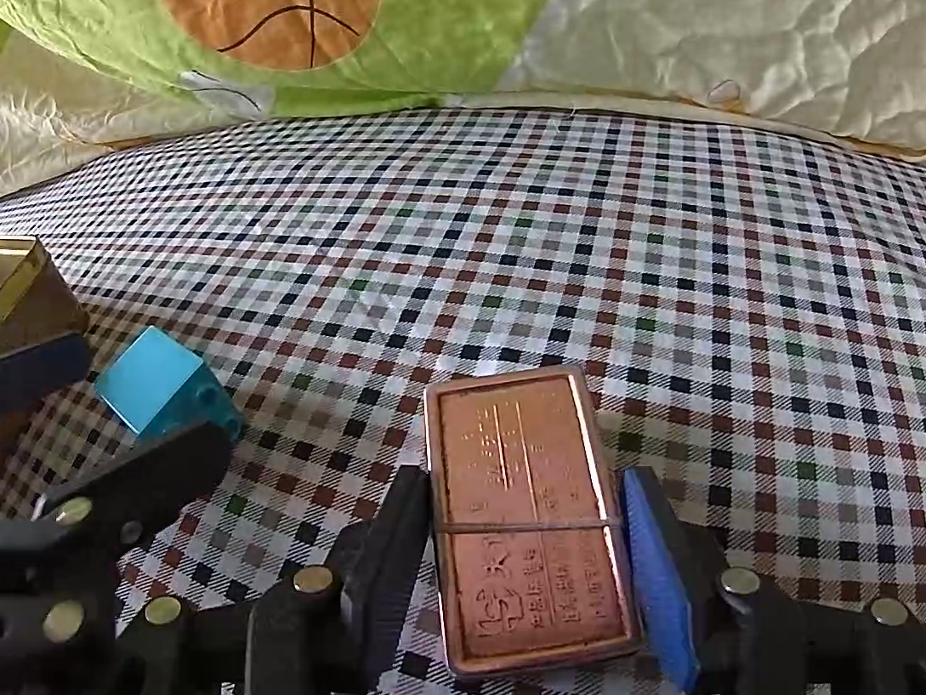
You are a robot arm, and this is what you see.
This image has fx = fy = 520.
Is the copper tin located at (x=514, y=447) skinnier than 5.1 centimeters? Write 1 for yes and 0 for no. 1
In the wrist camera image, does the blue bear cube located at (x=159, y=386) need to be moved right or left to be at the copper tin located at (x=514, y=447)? right
